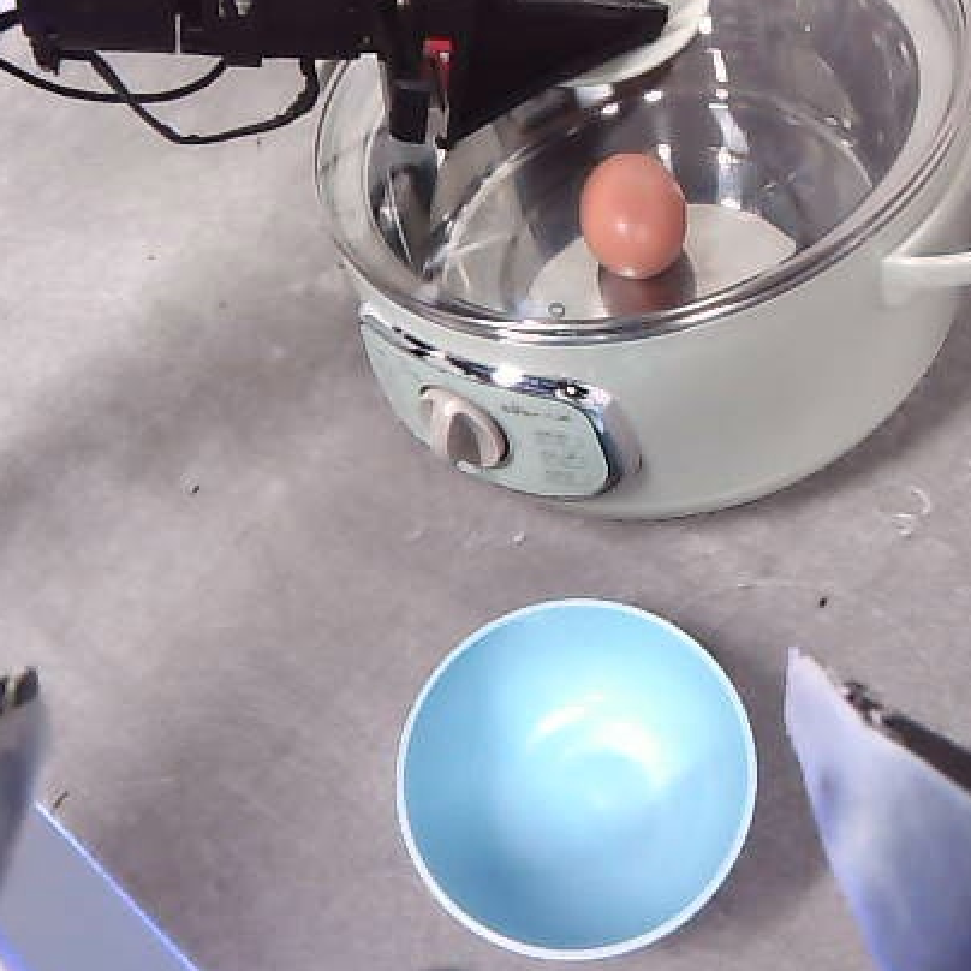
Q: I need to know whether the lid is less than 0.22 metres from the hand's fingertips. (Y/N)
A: N
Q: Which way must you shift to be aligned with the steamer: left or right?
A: Right
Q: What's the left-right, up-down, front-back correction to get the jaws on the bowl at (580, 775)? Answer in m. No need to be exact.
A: Right 0.06 metres; down 0.17 metres; forward 0.22 metres
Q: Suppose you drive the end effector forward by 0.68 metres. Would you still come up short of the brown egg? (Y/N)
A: N
